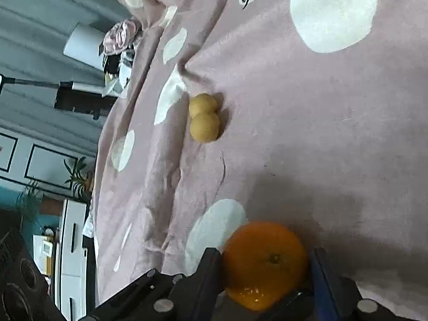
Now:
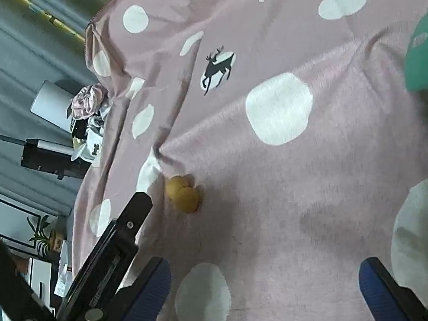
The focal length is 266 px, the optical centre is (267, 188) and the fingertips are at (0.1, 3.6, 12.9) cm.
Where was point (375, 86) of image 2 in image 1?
out of view
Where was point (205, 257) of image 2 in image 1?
[227, 192]
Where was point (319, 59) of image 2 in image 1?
out of view
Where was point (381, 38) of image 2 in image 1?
out of view
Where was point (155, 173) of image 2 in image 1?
[178, 92]
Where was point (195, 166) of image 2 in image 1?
[226, 83]
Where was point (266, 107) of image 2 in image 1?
[317, 8]
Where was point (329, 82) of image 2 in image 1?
out of view
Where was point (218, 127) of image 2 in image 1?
[256, 34]
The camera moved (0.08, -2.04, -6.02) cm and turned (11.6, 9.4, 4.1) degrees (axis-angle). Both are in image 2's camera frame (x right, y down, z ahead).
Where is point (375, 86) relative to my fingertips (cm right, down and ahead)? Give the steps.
Match in image 1: out of view, so can't triangulate
Depth ≈ 17.3 cm
Right of the camera ≈ 7.9 cm
Down from the camera ≈ -7.5 cm
Offset = (right, down, depth) − fingertips = (7.9, -7.5, 17.3) − (0.1, 3.6, 12.9) = (7.8, -11.1, 4.4) cm
If I closed now, would that point be between the fingertips? no
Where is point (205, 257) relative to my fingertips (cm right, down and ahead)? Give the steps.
Match in image 1: (227, 192)
Lens distortion: too large to triangulate
Depth ≈ 24.2 cm
Right of the camera ≈ -5.9 cm
Down from the camera ≈ 6.5 cm
Offset = (right, down, depth) − fingertips = (-5.9, 6.5, 24.2) − (0.1, 3.6, 12.9) = (-6.0, 2.9, 11.3) cm
If I closed now, would that point be between the fingertips? no
